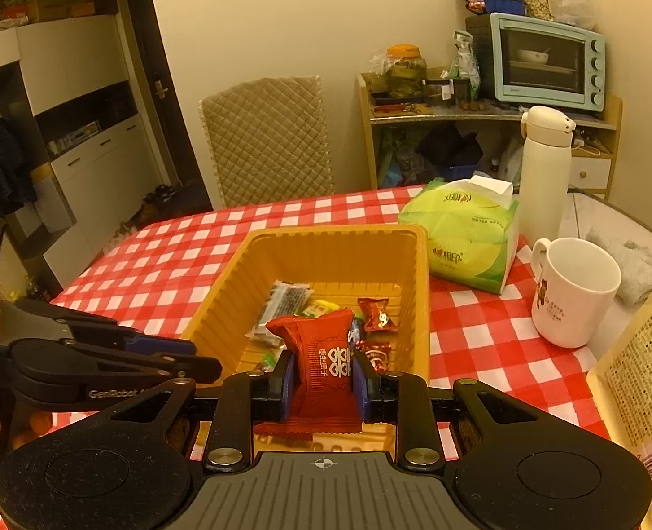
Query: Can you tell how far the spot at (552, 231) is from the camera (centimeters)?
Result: 37.3 cm
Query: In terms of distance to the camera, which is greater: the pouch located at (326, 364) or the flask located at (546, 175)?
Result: the flask
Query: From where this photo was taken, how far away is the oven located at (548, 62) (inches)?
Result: 30.2 in
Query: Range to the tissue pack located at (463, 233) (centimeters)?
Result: 33.6 cm
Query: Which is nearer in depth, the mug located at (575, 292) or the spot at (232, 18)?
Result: the mug located at (575, 292)
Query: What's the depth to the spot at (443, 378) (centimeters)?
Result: 27.8 cm
